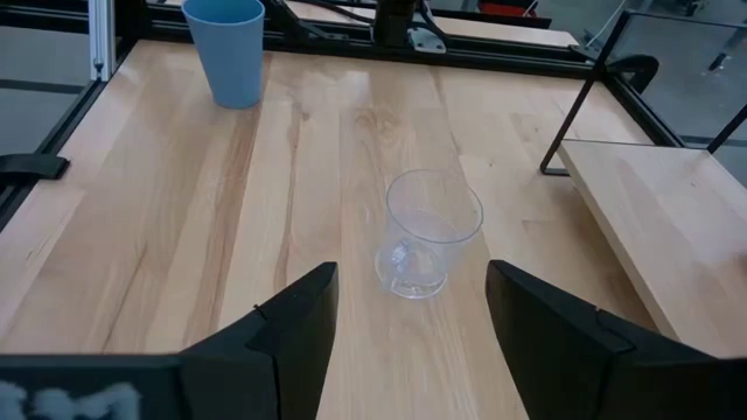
Suppose a fan blew on the blue cup @ (211, 28) from the side that faces away from the centre of the picture. Which way would it get pushed, right or left? Return JSON. Answer: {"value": "right"}
Splitting the photo into two halves along a vertical line through the gripper, is the blue cup @ (211, 28) found in the right or left part? Return JSON. Answer: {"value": "left"}
